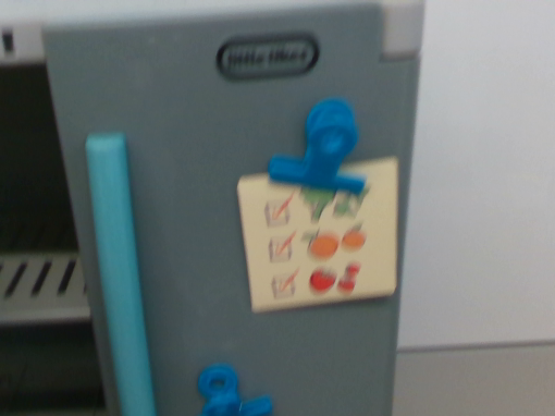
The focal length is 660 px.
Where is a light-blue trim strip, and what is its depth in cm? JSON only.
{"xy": [106, 149], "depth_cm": 31.2}
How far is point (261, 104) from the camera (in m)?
0.32
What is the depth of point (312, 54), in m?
0.31
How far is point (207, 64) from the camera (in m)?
0.31
